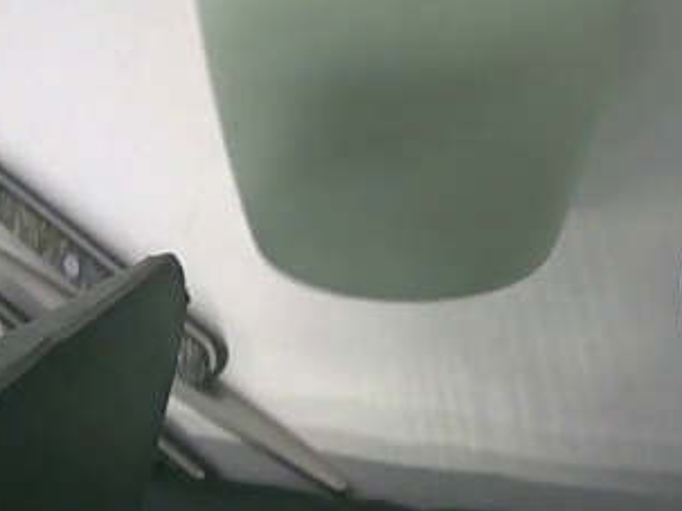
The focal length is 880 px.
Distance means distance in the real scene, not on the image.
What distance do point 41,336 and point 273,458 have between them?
0.130 meters

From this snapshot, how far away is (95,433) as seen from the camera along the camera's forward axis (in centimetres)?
11.8

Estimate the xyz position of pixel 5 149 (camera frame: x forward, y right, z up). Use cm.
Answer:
(29.0, -10.6, 3.4)

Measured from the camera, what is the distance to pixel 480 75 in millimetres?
115

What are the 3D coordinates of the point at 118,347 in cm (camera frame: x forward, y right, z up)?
(12.5, -3.0, -1.2)

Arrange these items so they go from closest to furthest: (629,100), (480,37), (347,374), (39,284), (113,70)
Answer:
1. (480,37)
2. (629,100)
3. (347,374)
4. (113,70)
5. (39,284)

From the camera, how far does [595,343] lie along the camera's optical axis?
0.170 meters

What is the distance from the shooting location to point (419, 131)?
0.393ft

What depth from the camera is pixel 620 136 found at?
15.9 cm

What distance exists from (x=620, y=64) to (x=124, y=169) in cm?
14.9

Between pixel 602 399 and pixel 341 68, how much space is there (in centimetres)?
9.1

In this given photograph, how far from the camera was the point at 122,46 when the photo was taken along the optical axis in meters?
0.246

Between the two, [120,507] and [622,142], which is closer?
[120,507]

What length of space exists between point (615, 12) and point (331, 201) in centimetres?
5.0

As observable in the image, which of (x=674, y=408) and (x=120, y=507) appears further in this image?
(x=674, y=408)

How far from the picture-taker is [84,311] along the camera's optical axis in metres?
0.120

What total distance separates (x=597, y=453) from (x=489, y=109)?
8.8cm

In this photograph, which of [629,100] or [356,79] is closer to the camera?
[356,79]

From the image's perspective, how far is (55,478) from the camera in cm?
10.7

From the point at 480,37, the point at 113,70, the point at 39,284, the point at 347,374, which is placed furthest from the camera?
the point at 39,284

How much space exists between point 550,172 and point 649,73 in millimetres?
42

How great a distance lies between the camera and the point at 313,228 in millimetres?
135

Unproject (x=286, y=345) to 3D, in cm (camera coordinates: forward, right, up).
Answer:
(22.5, -1.3, -2.2)
